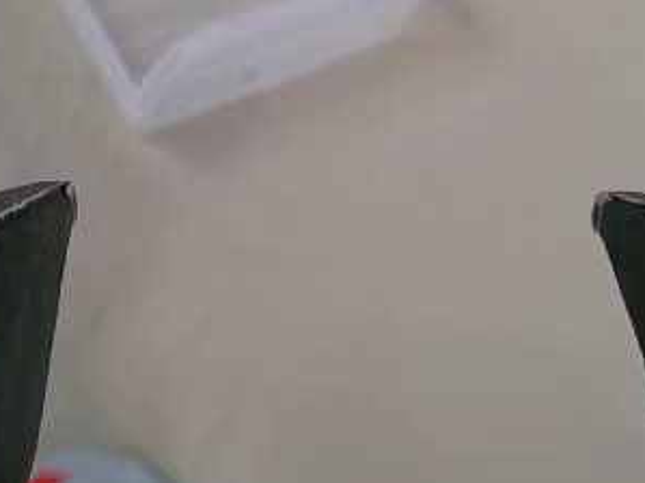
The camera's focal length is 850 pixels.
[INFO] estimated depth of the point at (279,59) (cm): 24.0
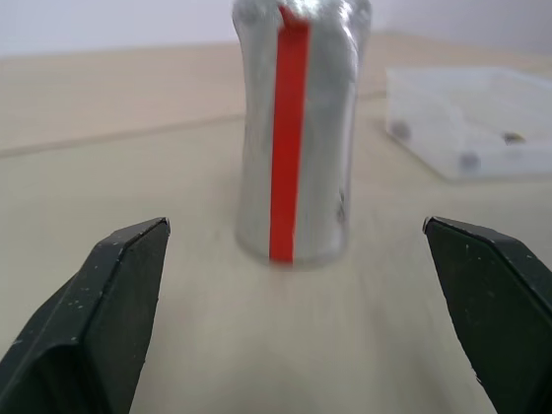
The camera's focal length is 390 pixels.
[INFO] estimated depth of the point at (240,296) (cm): 14.0
